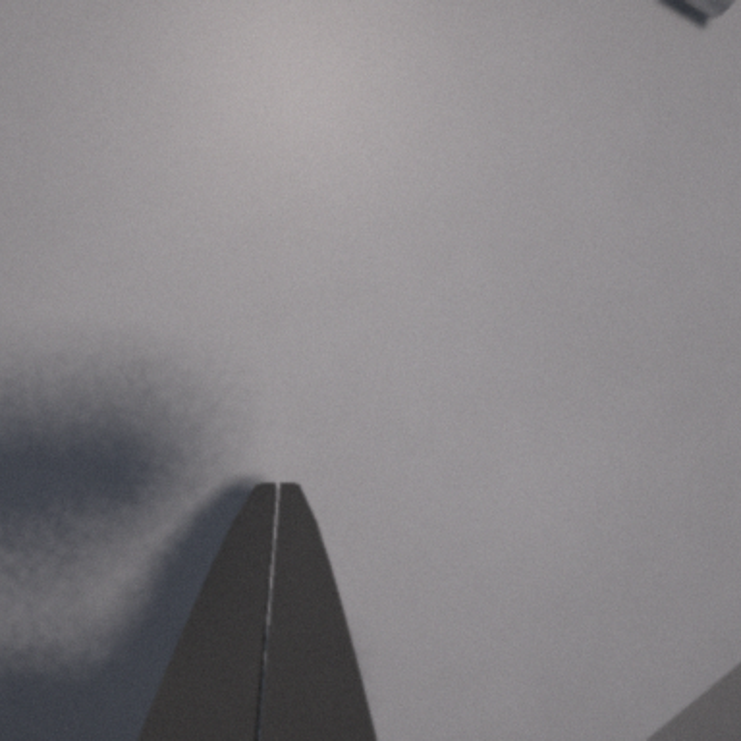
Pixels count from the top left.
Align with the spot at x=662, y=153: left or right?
right
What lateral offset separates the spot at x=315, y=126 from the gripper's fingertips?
right 0.009 metres
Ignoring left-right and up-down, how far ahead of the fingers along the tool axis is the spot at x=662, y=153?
0.078 metres
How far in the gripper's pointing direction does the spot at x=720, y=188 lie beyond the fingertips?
0.079 metres
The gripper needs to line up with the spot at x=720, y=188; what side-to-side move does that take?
right 0.132 metres
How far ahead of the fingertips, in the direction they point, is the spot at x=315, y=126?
0.058 metres
